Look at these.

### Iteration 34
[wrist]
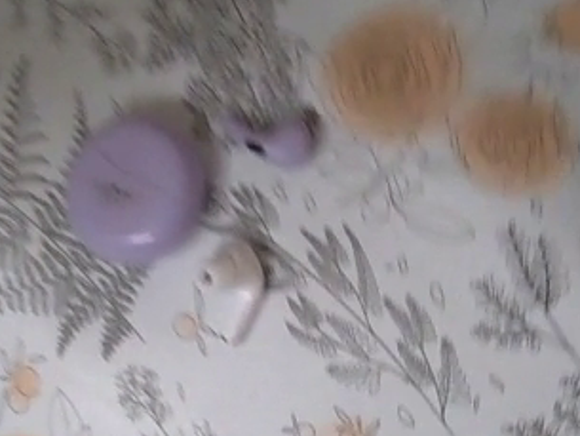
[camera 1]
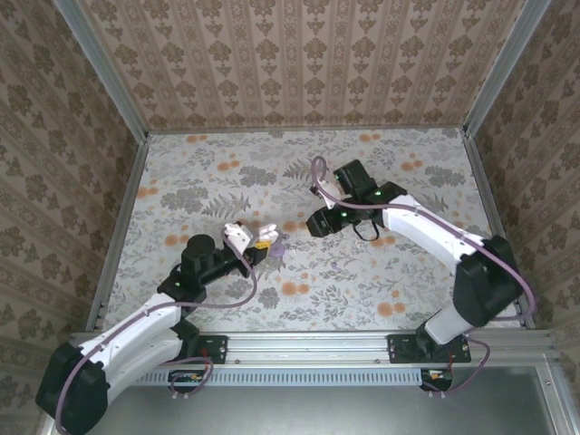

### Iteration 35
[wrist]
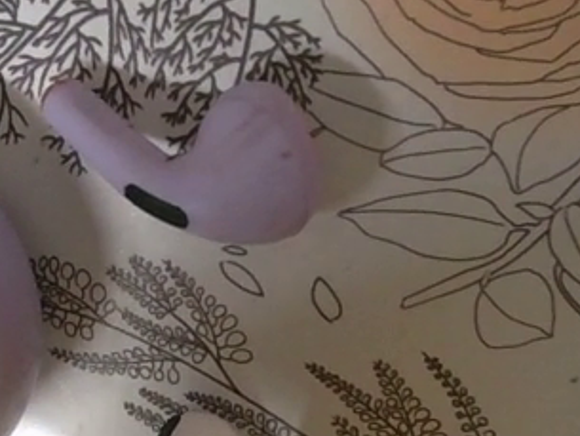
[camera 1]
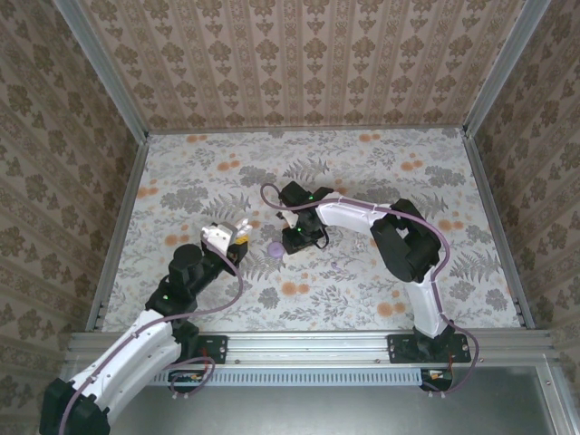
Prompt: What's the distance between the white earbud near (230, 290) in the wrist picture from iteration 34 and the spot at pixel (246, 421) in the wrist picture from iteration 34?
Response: 4.2 cm


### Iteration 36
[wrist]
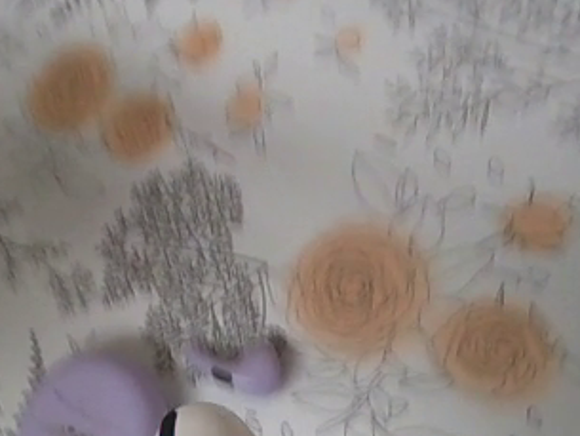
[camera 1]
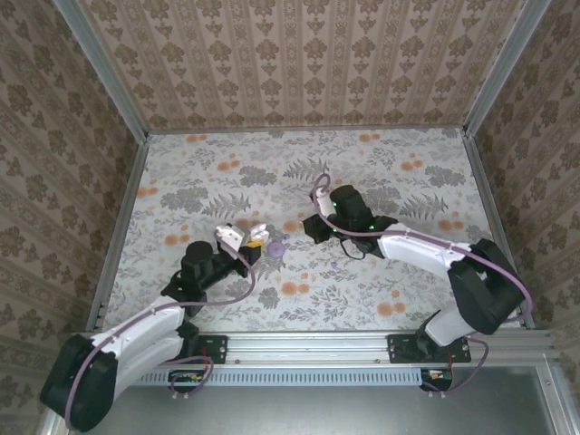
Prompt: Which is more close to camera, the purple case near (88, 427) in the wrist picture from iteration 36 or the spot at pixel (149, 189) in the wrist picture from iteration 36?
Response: the purple case near (88, 427) in the wrist picture from iteration 36

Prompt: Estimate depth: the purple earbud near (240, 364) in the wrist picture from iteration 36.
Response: 21.4 cm

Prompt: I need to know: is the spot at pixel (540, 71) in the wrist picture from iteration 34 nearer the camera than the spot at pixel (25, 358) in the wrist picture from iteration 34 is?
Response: yep

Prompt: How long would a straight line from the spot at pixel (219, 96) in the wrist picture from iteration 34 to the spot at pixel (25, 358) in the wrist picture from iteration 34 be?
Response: 11.8 cm

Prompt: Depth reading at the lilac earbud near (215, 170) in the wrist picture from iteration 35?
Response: 7.2 cm

